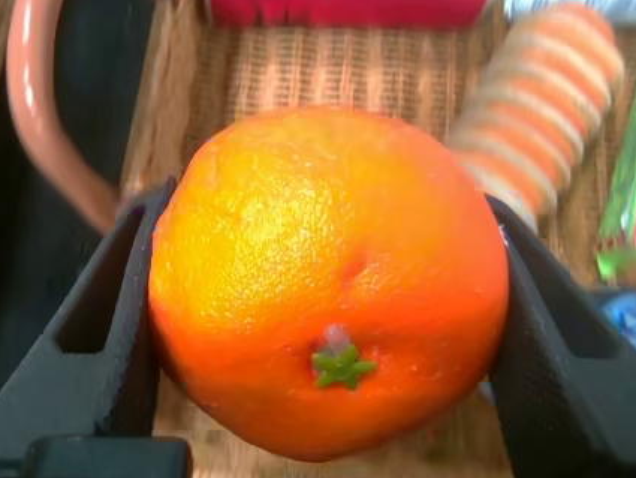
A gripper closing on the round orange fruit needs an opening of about 0.069 metres.
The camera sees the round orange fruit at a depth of 0.079 metres.
